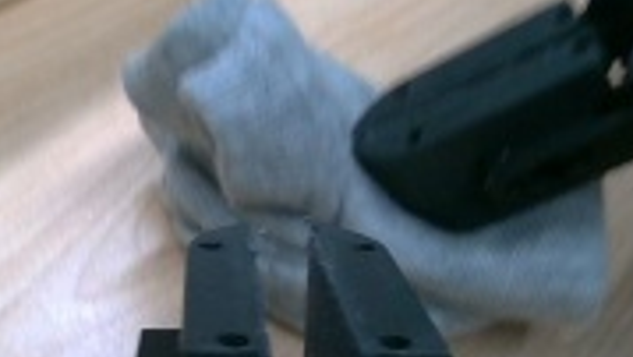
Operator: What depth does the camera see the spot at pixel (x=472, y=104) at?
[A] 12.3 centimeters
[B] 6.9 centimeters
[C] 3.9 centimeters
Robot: [A]
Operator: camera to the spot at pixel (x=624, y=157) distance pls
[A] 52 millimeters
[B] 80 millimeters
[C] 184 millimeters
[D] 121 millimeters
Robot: [D]
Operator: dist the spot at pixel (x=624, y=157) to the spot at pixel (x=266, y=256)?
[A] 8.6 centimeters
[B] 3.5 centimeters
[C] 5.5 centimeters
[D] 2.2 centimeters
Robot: [C]
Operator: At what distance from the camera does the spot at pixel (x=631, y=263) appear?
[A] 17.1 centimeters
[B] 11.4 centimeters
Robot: [A]
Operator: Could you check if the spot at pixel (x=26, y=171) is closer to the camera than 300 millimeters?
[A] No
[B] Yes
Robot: [B]
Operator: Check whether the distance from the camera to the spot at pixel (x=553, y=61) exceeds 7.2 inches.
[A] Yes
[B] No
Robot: [B]
